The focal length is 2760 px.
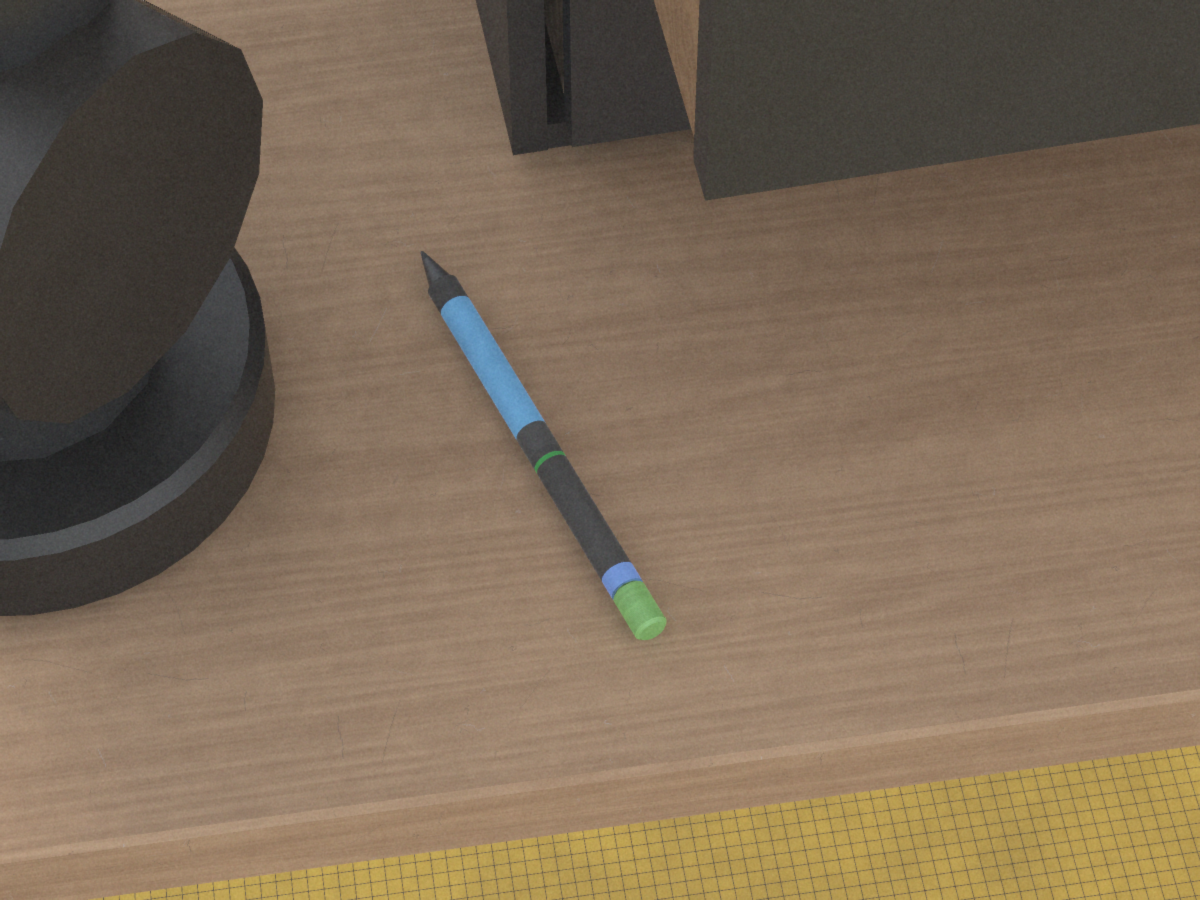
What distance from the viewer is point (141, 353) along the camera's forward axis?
27.53 inches

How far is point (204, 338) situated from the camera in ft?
2.48

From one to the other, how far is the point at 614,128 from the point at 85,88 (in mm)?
230

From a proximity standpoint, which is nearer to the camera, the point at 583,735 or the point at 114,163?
the point at 114,163

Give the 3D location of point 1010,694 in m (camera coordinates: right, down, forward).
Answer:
(0.108, 0.065, 0.730)

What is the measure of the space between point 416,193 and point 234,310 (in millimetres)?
92

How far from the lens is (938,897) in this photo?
1.53 metres

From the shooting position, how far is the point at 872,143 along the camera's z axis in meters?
0.60

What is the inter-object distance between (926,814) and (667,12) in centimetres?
99.5

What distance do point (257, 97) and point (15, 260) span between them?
0.09 metres

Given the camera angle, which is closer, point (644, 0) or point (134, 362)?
point (134, 362)

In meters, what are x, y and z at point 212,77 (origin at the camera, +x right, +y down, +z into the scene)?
(-0.093, -0.090, 0.666)

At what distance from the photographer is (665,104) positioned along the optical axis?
2.680 feet

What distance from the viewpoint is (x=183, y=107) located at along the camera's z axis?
661 mm

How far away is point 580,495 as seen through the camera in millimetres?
756

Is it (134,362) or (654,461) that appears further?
(654,461)

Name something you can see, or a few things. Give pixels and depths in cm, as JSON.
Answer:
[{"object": "pen", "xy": [545, 454], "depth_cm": 76.4}]

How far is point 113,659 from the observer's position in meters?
0.74
